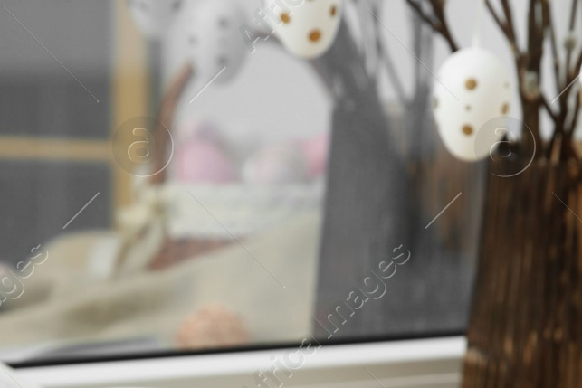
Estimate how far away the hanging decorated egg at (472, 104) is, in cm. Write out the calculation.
Endpoints: (473, 46), (473, 162)
Real span ≈ 9.0 cm
Span in the image = 162 - 46 = 116 px
Focal length ≈ 1240 px
Depth = focal length * real span / span in the image = 1240 * 9.0 / 116 = 96.2 cm
